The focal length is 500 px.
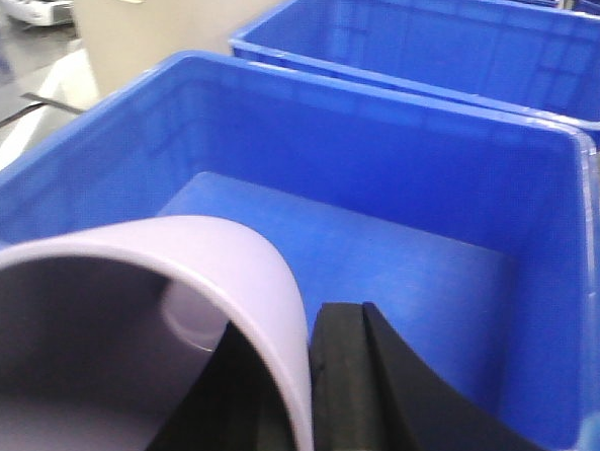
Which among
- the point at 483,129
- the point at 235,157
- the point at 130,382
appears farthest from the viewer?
the point at 235,157

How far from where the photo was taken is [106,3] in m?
0.633

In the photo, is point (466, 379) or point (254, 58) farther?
point (254, 58)

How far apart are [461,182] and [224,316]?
40.5 centimetres

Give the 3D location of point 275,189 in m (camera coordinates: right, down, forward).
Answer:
(-0.030, -0.045, 0.615)

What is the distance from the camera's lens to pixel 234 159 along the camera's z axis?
61.0cm

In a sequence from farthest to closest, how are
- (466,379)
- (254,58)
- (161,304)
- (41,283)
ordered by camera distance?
(254,58) > (466,379) > (161,304) > (41,283)

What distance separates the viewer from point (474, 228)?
1.774 feet

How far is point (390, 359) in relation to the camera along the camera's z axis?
9.3 cm

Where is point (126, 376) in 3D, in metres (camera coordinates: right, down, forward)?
(-0.050, 0.044, 0.149)

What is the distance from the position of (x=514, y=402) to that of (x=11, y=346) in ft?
1.191

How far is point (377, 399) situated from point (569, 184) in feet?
1.286

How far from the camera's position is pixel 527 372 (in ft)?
1.228

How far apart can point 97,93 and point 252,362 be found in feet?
2.704

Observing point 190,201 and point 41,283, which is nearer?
point 41,283

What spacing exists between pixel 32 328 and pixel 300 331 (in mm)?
66

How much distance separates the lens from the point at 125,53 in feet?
2.212

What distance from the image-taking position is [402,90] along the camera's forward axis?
0.512 metres

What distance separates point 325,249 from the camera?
0.549 m

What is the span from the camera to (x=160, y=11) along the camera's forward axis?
1.987 ft

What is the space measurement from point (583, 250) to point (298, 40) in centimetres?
52.3

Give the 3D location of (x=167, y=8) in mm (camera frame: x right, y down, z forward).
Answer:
(-159, -260, 599)
